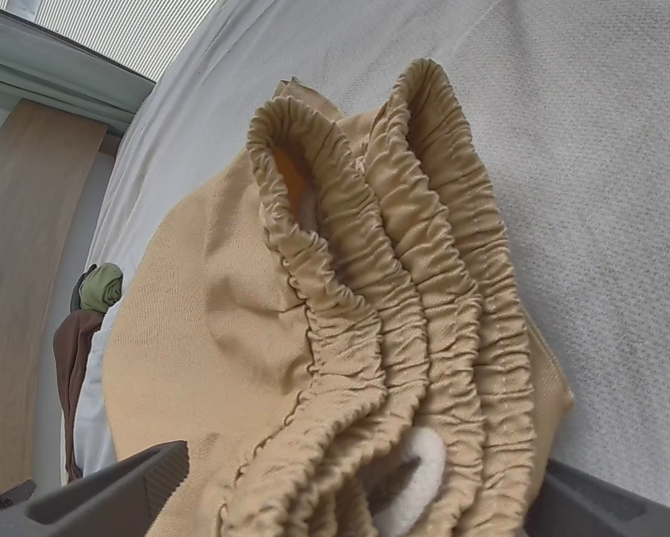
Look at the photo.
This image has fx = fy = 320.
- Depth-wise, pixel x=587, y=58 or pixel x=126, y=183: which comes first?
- Pixel x=587, y=58.
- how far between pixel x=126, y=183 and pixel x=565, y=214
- 79.7 cm.
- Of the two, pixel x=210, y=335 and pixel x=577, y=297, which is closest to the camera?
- Pixel x=577, y=297.
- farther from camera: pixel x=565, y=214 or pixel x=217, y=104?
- Pixel x=217, y=104.
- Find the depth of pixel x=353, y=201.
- 8.5 cm.
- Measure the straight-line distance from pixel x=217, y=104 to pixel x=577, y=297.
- 37.0 cm.
